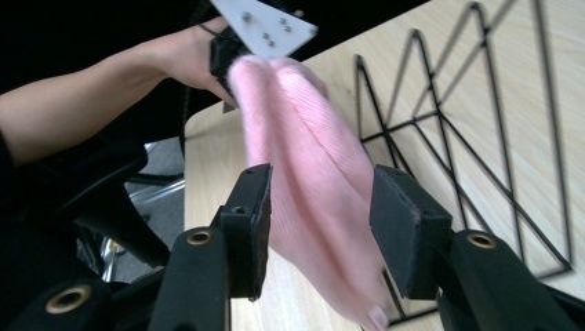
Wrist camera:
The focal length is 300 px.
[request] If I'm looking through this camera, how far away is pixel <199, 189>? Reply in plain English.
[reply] From the viewpoint of this photo, pixel <199, 189> is 39.8 cm away.
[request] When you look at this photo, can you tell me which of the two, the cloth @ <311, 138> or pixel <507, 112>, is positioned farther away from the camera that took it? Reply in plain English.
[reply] Given the cloth @ <311, 138> and pixel <507, 112>, the farther one from the lens is pixel <507, 112>.
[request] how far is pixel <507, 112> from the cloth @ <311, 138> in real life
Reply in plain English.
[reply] distance from the cloth @ <311, 138> to pixel <507, 112> is roughly 27.2 cm
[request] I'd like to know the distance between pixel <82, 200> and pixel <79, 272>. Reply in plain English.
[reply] The distance separating pixel <82, 200> and pixel <79, 272> is roughly 9.7 cm.
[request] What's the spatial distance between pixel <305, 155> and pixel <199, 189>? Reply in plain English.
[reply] The estimated distance from pixel <199, 189> to pixel <305, 155> is 28.4 cm.
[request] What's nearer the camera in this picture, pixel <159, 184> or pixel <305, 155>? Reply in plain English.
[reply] Weighing pixel <159, 184> against pixel <305, 155> for camera distance, the nearer is pixel <305, 155>.
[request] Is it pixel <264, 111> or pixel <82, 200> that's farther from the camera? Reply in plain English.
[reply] Of the pair pixel <264, 111> and pixel <82, 200>, the one farther out is pixel <82, 200>.
